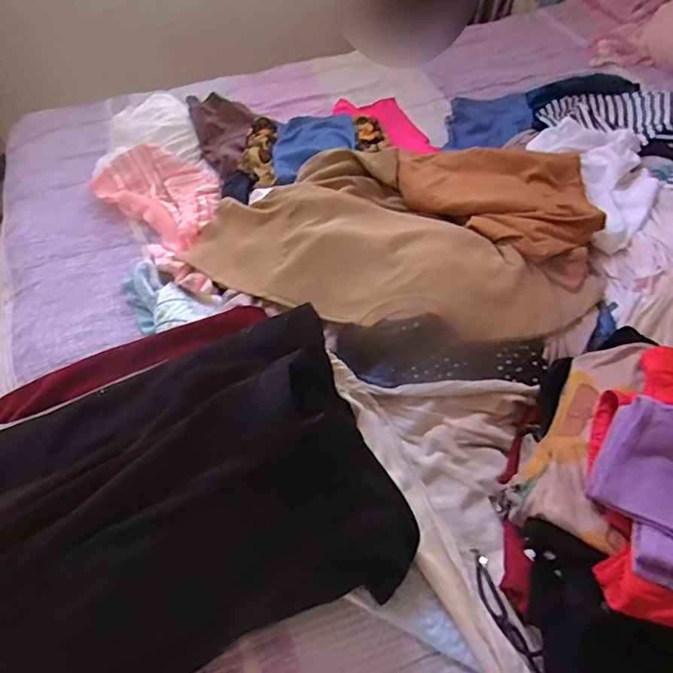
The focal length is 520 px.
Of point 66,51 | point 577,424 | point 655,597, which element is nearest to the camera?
point 655,597

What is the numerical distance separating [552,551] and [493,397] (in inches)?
10.14

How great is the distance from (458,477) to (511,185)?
23.44 inches

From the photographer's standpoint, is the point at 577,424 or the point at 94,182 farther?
the point at 94,182

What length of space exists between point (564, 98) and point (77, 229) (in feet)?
4.17

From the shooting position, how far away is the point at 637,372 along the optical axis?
0.69 meters

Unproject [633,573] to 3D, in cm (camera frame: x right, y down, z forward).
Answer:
(30.9, 24.6, 53.7)

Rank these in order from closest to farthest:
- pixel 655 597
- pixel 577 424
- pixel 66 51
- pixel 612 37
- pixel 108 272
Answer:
pixel 655 597
pixel 577 424
pixel 108 272
pixel 612 37
pixel 66 51

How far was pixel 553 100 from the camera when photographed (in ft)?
4.50

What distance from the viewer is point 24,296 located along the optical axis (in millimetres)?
1050

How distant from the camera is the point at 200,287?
38.44 inches

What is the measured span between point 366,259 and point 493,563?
0.50 meters

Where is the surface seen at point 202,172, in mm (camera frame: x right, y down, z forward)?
(-322, -394, 1236)

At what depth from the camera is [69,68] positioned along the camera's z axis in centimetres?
211.7

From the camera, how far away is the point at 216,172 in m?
1.22

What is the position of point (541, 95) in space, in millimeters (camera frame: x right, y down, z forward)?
(562, -659, 1415)

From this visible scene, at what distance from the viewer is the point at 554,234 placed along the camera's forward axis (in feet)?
3.13

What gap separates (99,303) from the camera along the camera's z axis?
3.354ft

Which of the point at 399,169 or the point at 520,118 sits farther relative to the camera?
the point at 520,118

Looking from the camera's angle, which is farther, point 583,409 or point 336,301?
point 336,301

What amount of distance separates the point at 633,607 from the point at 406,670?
0.29 meters

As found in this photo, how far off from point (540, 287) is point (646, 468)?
42.0 cm

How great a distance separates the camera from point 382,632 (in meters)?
0.68
